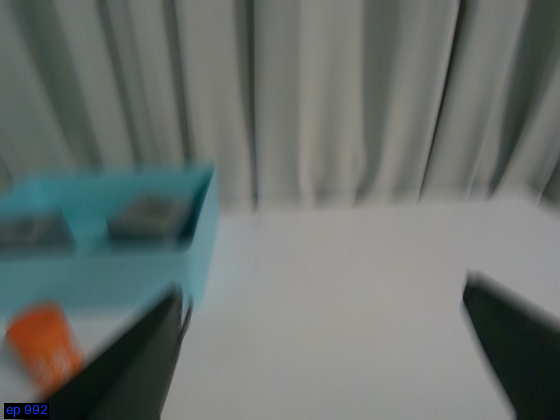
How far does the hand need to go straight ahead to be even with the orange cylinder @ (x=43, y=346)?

5.8 in

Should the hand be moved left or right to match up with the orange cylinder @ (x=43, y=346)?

left

